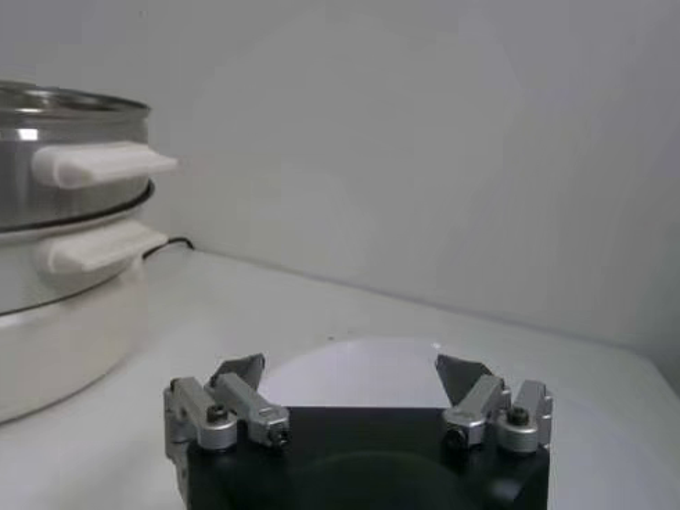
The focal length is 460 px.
Operator: How far back is the spot at (182, 82) relative to the spot at (621, 222), as seen by the camera? (Unit: inches) No need to be exact.
Robot: Around 4 in.
Operator: Which of these two is further from the camera: the spot at (78, 233), the spot at (403, 158)?
Robot: The spot at (403, 158).
Operator: Distance of the spot at (517, 304) from the lens? (Unit: inches) No need to be exact.
Robot: Around 23 in.
